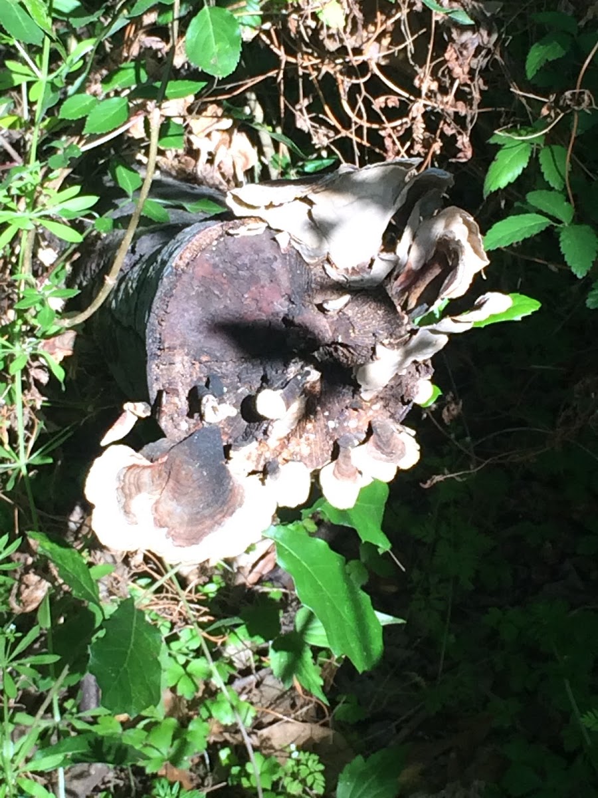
**Checking: how far is the turkey tail mushroom seen at (178, 502) from my camera right now in inches?**
approx. 14.8 in

**Checking: how far is the broad green leaf seen at (329, 594) from my camera right now in inches?**
approx. 16.7 in

**Checking: how far is the spot at (492, 57) from my camera right now in inches?**
approx. 19.7 in

**Checking: how far is the spot at (282, 382) from my camera right now in inches?**
approx. 15.7 in

**Checking: how far is the spot at (325, 116) from my camera right now in inches?**
approx. 21.3 in

**Checking: how far is the spot at (396, 169) from my camera right now in inches?**
approx. 15.0 in

